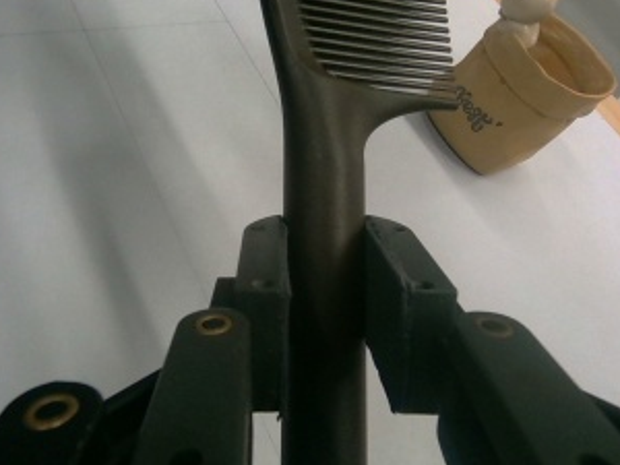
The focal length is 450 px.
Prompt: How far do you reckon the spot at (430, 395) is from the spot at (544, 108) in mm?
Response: 236 mm.

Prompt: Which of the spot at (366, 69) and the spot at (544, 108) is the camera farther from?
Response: The spot at (544, 108).

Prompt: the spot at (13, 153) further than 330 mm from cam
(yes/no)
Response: No.

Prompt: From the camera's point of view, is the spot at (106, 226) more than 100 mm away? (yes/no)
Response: Yes.

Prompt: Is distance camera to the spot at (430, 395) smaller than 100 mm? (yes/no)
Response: Yes.

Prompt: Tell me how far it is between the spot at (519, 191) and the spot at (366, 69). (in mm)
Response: 261 mm.

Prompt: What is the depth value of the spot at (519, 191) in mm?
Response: 318 mm.

